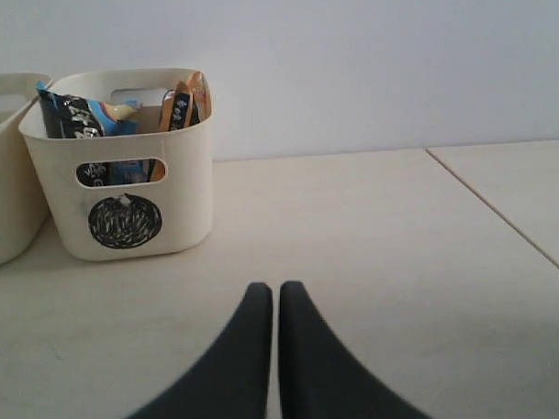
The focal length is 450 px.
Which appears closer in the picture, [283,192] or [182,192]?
[182,192]

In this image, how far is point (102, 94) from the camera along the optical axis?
0.605 metres

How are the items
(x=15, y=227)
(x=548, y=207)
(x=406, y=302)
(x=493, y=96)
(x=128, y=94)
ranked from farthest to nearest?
(x=493, y=96) > (x=128, y=94) > (x=548, y=207) > (x=15, y=227) > (x=406, y=302)

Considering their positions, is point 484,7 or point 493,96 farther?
point 493,96

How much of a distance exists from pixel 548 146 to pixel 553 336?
464 millimetres

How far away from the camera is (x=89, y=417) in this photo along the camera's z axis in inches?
12.65

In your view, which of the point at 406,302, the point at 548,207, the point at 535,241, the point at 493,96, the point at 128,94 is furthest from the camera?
the point at 493,96

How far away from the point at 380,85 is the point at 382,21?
9.0 cm

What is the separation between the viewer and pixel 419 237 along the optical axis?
1.674 feet

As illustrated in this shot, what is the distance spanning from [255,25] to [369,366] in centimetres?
45.0

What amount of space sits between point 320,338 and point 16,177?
456 millimetres

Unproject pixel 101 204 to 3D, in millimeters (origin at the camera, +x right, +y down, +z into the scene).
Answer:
(-168, -5, 431)

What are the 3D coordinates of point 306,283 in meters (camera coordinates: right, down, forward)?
(0.026, 0.072, 0.443)

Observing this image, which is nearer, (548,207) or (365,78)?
(548,207)

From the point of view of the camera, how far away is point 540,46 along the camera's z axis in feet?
2.197

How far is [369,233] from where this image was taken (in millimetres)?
518

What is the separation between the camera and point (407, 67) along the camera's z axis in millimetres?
657

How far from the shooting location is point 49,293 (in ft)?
1.425

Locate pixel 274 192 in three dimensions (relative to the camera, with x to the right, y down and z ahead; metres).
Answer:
(-0.006, -0.022, 0.605)

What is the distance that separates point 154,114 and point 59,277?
27.0cm

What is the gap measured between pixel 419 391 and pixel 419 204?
28.5 cm

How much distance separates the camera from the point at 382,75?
25.88 inches

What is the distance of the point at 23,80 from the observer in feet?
1.940
